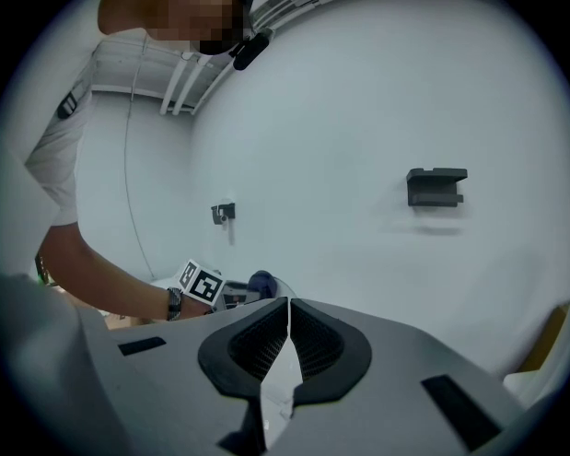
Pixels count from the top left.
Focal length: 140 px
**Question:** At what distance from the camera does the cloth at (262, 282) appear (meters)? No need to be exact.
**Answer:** Its depth is about 0.34 meters.

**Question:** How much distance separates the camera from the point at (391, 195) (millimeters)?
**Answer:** 379 millimeters from the camera.

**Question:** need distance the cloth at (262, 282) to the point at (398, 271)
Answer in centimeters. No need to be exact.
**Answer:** About 44 centimeters apart.

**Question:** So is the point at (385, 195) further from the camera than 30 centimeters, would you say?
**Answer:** Yes.

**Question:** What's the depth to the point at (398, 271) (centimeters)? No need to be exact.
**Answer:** About 38 centimeters from the camera.

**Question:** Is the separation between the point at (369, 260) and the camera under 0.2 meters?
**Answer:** No.

